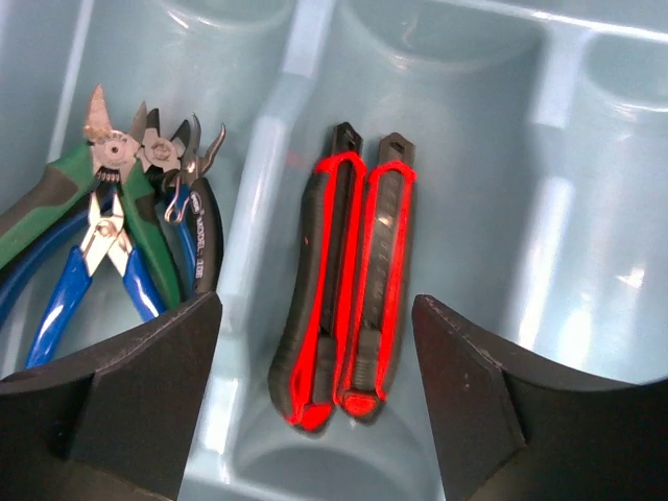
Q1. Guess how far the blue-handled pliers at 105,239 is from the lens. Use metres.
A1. 0.207 metres

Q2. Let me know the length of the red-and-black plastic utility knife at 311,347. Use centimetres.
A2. 15.5 centimetres

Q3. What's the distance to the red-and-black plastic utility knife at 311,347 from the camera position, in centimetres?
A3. 19.6 centimetres

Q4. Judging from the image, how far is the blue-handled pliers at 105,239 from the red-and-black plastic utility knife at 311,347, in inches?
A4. 4.7 inches

